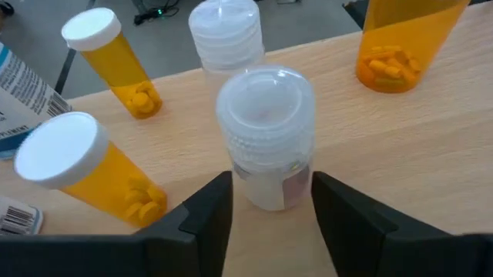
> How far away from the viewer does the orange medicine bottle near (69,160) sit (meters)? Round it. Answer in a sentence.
The distance from the camera to the orange medicine bottle near (69,160) is 0.07 meters.
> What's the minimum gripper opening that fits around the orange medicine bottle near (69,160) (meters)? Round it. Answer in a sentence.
The breadth of the orange medicine bottle near (69,160) is about 0.02 meters.
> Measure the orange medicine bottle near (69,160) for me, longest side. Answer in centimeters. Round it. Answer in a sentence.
A ruler laid along the orange medicine bottle near (69,160) would read about 6 centimeters.
